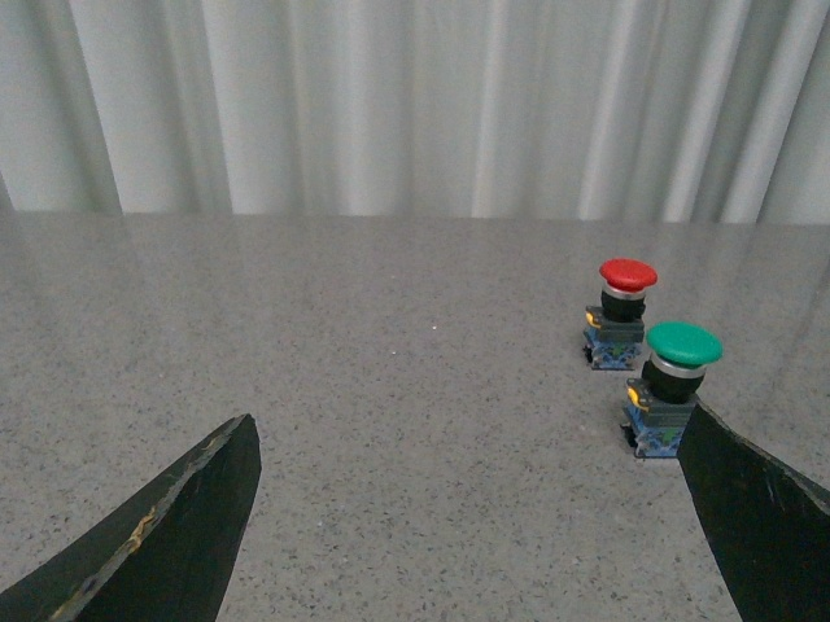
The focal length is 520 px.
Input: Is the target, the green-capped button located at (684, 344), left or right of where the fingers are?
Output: right
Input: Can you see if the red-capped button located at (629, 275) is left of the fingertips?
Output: No
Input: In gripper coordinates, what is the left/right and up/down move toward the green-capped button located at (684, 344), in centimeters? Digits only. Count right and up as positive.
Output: [13.3, -7.8]
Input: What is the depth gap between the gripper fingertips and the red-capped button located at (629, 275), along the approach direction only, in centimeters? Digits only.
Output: 23.9
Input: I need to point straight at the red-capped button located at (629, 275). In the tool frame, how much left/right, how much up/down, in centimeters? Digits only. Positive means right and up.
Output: [13.6, -7.9]
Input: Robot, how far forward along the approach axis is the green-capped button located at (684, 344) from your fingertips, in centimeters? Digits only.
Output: 15.1
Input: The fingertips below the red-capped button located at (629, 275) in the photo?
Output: Yes
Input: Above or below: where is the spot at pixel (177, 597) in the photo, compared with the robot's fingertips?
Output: Below
